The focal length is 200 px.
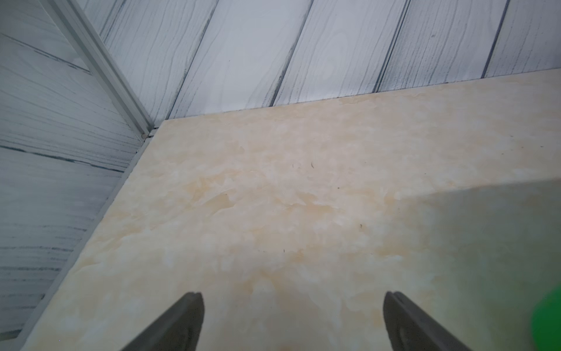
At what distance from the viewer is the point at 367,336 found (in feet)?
0.493

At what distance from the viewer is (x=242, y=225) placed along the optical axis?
220mm

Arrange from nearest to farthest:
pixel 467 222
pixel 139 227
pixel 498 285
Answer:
pixel 498 285 → pixel 467 222 → pixel 139 227

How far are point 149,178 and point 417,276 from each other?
13.46 inches

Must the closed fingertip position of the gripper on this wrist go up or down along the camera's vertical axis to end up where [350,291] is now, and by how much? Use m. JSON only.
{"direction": "down", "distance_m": 0.037}

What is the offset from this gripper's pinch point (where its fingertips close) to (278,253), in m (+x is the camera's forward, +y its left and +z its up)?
(0.101, 0.008, -0.015)

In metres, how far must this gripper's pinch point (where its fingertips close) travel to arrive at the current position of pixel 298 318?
0.084

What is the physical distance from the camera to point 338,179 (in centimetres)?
25.1

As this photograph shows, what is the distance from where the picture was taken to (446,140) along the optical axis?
28.1cm

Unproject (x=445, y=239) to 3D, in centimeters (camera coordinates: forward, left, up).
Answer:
(19.2, -15.6, -5.1)

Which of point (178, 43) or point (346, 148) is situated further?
point (178, 43)

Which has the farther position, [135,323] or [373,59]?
[373,59]

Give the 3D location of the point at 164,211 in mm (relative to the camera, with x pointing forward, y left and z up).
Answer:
(241, 151, -32)

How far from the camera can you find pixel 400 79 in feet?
1.288

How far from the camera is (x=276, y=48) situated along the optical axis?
34.3cm

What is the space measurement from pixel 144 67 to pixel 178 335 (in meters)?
0.437

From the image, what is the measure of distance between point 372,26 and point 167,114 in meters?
0.424

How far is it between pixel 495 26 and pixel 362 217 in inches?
17.33

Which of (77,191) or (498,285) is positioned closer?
(498,285)

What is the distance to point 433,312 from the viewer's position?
157 mm

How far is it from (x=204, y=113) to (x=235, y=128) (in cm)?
11.2

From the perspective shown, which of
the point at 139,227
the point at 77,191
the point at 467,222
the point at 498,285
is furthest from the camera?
the point at 77,191

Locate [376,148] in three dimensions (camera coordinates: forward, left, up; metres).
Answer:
(0.284, -0.130, 0.048)

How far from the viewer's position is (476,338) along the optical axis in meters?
0.145

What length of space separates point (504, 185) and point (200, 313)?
12.86 inches

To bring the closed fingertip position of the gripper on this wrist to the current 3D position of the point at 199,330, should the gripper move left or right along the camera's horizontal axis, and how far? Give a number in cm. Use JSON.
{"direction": "left", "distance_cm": 4.0}

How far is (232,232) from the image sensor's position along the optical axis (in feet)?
0.708
